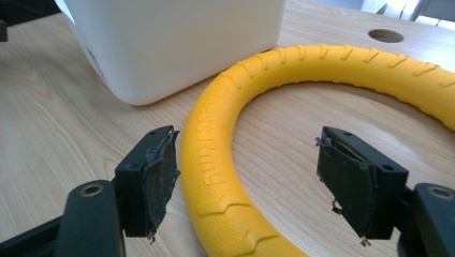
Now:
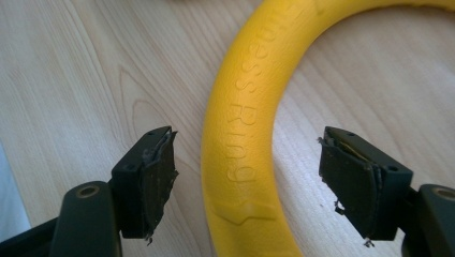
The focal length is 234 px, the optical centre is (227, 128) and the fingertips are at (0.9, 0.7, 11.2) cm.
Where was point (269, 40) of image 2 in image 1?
[212, 103]
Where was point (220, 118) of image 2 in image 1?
[190, 149]
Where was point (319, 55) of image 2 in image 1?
[250, 118]
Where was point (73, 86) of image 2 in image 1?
[61, 180]
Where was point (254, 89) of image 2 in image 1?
[210, 129]
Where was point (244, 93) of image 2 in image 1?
[203, 132]
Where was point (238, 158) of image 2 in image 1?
[209, 170]
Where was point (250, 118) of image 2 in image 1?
[212, 145]
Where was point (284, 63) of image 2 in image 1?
[226, 115]
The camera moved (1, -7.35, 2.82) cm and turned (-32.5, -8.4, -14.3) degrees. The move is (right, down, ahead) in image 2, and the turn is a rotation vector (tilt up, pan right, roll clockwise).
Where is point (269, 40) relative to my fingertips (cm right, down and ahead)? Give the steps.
In image 1: (212, 103)
Lens distortion: small
Corrected for the turn = (212, 103) rotated by (32.5, 8.4, 14.3) degrees = (276, -57)
Disparity in y = -57 - 40 = -97 px
Pixels from centre = -57 - 128 = -185 px
Depth = (focal length * move down - pixels from centre * move ahead) / disparity = (234 * (-7.35) - (-185) * 2.82) / (-97) = (-1719.9 - (-521.7)) / (-97) = -1198.2 / (-97) = 12.4 cm
Right of the camera = (x - centre x) * depth / focal length = (269 - 227) * 12.4 / 234 = 2.2 cm
Down from the camera = (y - centre y) * depth / focal length = (40 - 128) * 12.4 / 234 = -4.7 cm
Offset = (right, down, depth) - fingertips = (2.2, -4.7, 12.4) - (0.9, 0.7, 11.2) = (1.3, -5.4, 1.2) cm
Would the fingertips close on that exact spot? no
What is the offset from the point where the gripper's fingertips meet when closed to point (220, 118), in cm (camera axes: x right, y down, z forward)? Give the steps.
In image 1: (190, 149)
Lens distortion: small
Corrected for the turn = (190, 149) rotated by (32.5, 8.4, 14.3) degrees = (237, 2)
Disparity in y = 2 - 118 = -116 px
Pixels from centre = 2 - 128 = -126 px
Depth = (focal length * move down - pixels from centre * move ahead) / disparity = (234 * (-7.35) - (-126) * 2.82) / (-116) = (-1719.9 - (-355.32)) / (-116) = -1364.58 / (-116) = 11.8 cm
Right of the camera = (x - centre x) * depth / focal length = (220 - 227) * 11.8 / 234 = -0.4 cm
Down from the camera = (y - centre y) * depth / focal length = (118 - 128) * 11.8 / 234 = -0.5 cm
Offset = (right, down, depth) - fingertips = (-0.4, -0.5, 11.8) - (0.9, 0.7, 11.2) = (-1.3, -1.2, 0.6) cm
Would the fingertips close on that exact spot? maybe
